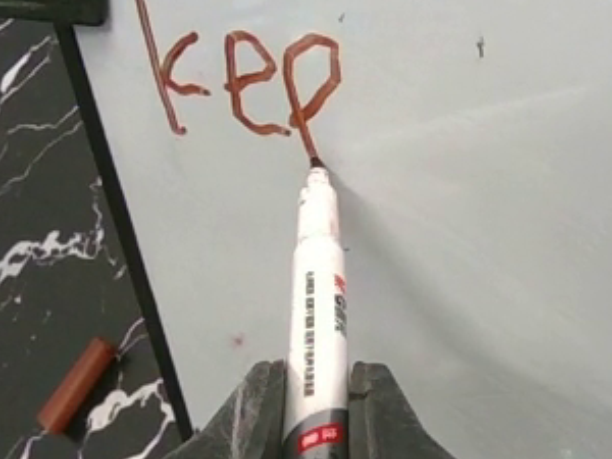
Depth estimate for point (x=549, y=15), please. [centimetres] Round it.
15
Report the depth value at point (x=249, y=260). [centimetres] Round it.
22
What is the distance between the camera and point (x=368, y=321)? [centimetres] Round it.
21
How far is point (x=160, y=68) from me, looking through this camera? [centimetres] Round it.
21
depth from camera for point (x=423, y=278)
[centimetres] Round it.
20
